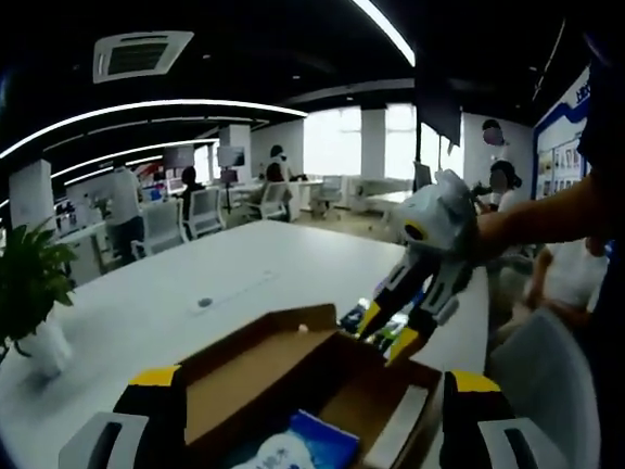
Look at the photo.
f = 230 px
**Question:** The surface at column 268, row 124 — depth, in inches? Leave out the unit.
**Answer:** 223.5

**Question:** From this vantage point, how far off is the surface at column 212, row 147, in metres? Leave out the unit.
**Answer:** 5.632

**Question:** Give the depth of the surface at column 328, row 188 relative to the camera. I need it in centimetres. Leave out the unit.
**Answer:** 454.9

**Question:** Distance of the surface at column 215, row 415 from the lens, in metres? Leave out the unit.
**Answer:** 0.164

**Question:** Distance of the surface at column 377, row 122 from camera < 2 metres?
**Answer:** No.

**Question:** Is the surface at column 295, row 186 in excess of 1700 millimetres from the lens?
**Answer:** Yes.

